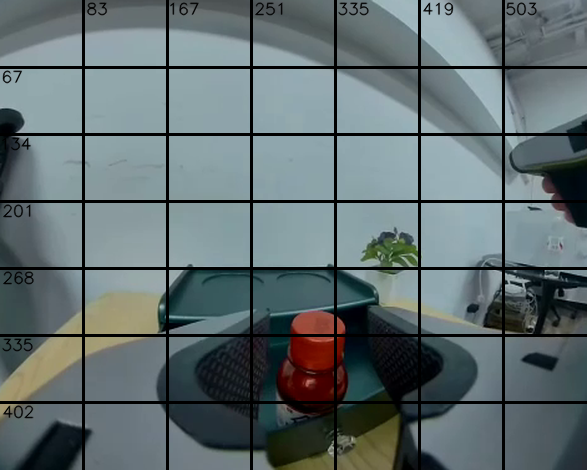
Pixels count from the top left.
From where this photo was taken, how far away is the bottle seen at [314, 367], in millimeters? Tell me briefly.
Its depth is about 95 millimeters.

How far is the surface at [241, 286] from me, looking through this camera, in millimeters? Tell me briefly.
Its depth is about 240 millimeters.

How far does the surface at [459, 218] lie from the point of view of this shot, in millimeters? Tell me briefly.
I'd estimate 674 millimeters.

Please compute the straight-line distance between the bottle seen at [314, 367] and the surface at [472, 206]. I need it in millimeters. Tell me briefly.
About 1158 millimeters.

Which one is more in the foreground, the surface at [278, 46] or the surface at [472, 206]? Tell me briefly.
It looks like the surface at [278, 46] is nearer.

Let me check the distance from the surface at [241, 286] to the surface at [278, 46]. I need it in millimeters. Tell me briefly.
Looks like 550 millimeters.

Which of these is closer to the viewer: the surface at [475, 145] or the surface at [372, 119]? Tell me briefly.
I'd say the surface at [372, 119].

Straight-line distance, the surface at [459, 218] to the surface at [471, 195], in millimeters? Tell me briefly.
Around 221 millimeters.

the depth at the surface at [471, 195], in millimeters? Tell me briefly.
About 717 millimeters from the camera.

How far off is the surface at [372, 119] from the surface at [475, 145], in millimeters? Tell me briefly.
Around 915 millimeters.

